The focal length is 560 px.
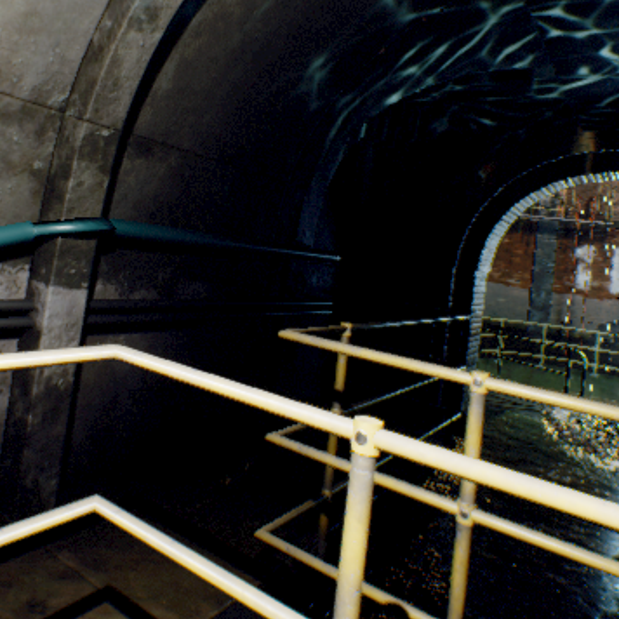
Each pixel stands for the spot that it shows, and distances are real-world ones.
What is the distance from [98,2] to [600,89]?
18.2 ft

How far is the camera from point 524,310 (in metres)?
22.3

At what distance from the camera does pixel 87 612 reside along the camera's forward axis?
8.15 ft

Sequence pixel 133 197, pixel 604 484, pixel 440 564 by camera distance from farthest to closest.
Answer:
pixel 604 484 → pixel 440 564 → pixel 133 197

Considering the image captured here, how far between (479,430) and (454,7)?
3492 millimetres

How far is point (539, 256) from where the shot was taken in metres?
21.9

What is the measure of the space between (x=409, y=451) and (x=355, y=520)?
0.22m

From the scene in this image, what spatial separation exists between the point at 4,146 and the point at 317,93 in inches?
107

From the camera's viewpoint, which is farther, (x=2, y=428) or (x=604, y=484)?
(x=604, y=484)

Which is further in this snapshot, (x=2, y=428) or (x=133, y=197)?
(x=133, y=197)

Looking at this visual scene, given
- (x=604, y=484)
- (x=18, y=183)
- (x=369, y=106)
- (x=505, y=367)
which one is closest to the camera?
(x=18, y=183)

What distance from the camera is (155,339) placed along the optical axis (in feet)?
13.1

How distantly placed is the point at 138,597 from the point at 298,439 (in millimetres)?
2642

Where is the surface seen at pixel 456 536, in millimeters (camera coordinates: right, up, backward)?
(531, -840, -2458)

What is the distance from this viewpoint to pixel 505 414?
36.9ft

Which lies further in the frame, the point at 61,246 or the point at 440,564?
the point at 440,564

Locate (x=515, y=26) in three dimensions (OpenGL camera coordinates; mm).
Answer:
(1776, 2483, -4878)

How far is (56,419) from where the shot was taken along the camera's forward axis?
122 inches

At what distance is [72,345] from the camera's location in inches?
121

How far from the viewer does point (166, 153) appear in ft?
11.8

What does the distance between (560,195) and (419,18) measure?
19167 mm

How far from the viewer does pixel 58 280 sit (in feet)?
9.50

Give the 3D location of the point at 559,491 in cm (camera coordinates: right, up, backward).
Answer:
(46, -33, -125)
